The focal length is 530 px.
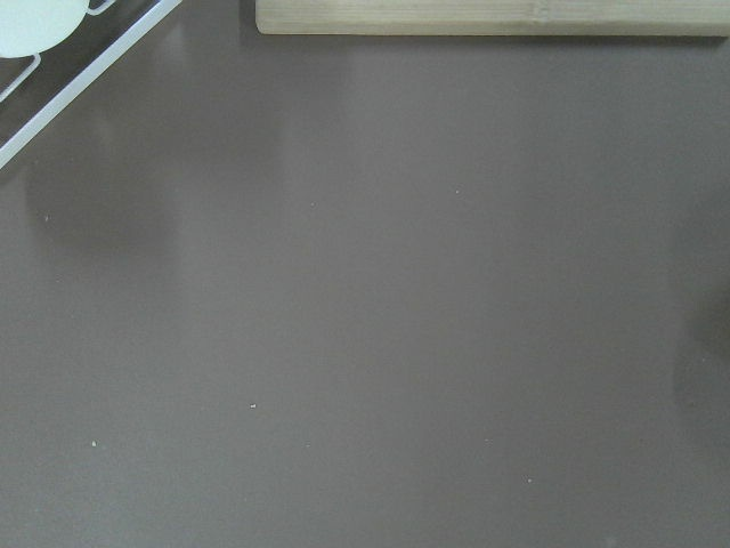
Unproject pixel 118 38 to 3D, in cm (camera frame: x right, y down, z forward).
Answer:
(-16.3, -15.7, 34.9)

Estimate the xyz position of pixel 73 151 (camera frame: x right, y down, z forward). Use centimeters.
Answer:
(-19.5, -8.4, 35.4)

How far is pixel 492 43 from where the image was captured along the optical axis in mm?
363

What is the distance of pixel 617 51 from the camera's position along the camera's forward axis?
1.202 feet

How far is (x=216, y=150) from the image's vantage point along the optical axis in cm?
35.7

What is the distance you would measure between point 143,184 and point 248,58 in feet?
0.361

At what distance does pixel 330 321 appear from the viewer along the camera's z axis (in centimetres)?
36.1

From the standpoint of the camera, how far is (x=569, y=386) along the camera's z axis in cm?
36.7

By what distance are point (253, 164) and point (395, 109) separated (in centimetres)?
10.3

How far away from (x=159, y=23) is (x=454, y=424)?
33.7 cm

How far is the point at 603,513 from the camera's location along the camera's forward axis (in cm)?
36.9

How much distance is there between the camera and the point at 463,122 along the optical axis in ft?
1.191

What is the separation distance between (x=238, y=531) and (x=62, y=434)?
0.445ft

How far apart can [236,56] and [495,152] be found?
0.187m

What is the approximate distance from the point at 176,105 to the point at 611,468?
15.29 inches

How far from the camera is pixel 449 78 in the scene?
36.2 cm

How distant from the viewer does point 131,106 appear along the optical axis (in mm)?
355

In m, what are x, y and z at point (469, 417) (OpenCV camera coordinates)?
(0.071, 0.096, 0.365)
